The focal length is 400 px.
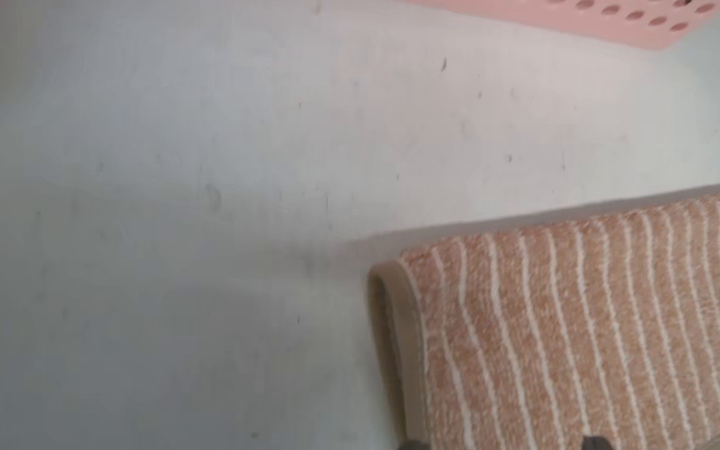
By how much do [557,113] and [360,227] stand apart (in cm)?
11.4

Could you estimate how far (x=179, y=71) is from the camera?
0.513 ft

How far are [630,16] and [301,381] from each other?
0.688 feet

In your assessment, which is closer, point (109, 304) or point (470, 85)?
point (109, 304)

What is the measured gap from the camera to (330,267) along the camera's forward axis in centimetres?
15.5

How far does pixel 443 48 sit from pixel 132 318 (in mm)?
150

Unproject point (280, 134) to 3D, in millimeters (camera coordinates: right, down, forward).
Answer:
(-28, -32, 159)

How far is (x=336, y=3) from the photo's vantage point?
16.9 cm

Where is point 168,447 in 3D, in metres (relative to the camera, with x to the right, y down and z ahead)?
(-0.054, 0.062, 0.141)

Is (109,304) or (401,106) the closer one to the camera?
(109,304)

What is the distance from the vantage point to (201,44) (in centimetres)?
15.9

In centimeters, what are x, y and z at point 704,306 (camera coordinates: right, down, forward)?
(18.0, 4.1, 17.8)

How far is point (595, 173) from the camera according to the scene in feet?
0.599

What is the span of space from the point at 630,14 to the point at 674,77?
73 mm

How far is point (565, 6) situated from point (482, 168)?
8.1 cm

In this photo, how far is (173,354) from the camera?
0.144m

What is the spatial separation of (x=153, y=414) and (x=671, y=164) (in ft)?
0.838

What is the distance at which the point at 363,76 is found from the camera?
0.551ft

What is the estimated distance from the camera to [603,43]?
196mm

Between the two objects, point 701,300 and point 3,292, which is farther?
point 701,300

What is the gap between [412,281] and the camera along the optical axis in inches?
6.08
